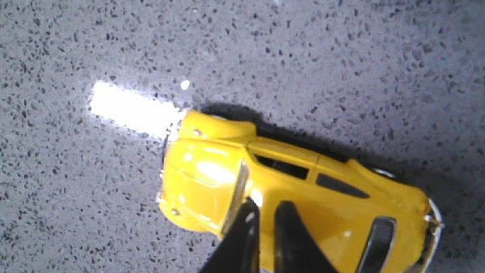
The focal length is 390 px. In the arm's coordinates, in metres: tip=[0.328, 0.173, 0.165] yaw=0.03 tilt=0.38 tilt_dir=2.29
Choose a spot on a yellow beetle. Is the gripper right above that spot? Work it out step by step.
Yellow beetle: pixel (376, 226)
Going straight down, the gripper lands at: (293, 190)
Error right in the image ≈ 0.033 m
Error up in the image ≈ -0.004 m
Image right, in the arm's axes = (cos(yaw), sin(yaw)) = (cos(0.03), sin(0.03)) = (1.000, 0.030)
Image up, in the arm's axes = (-sin(yaw), cos(yaw)) = (-0.030, 1.000)
Move = error right × image right + error up × image up = 0.033 × (1.000, 0.030) + (-0.004) × (-0.030, 1.000) = (0.033, -0.003) m
Target = tip + move = (0.328, 0.173) + (0.033, -0.003) = (0.361, 0.170) m
Distance to move = √(0.033² + (-0.003)²) = 0.033 m
Lined up (within 0.02 m)? 0.033 ≥ 0.02, so no
